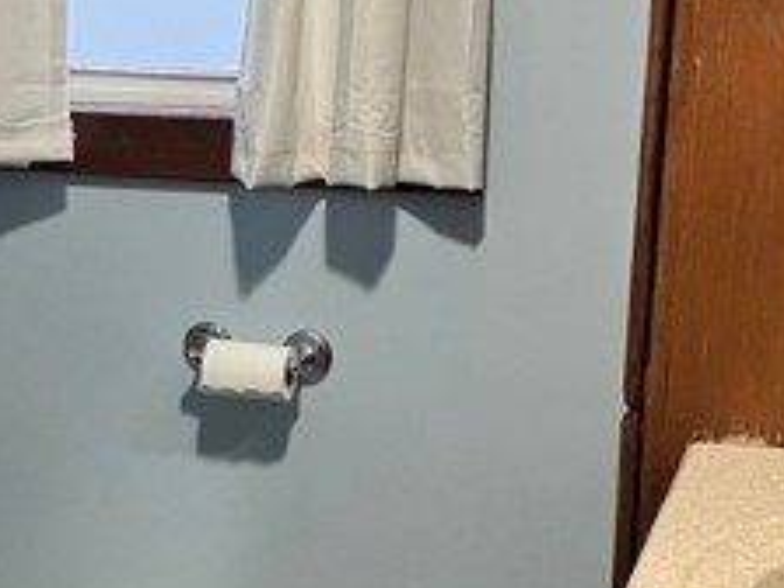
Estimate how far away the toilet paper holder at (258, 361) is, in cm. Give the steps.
Opposite edges: (182, 358), (332, 369)
Physical span ~ 20.9 cm
Span in the image = sqrt((332 - 182)**2 + (369 - 358)**2) = 150 px
Focal length ~ 1940 px
Distance = focal length * physical span / span in the image = 1940 * 20.9 / 150 = 270.3 cm
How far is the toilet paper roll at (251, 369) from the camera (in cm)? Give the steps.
Opposite edges: (198, 365), (291, 374)
Physical span ~ 12.8 cm
Span in the image = sqrt((291 - 198)**2 + (374 - 365)**2) = 93 px
Distance = focal length * physical span / span in the image = 1940 * 12.8 / 93 = 267.0 cm
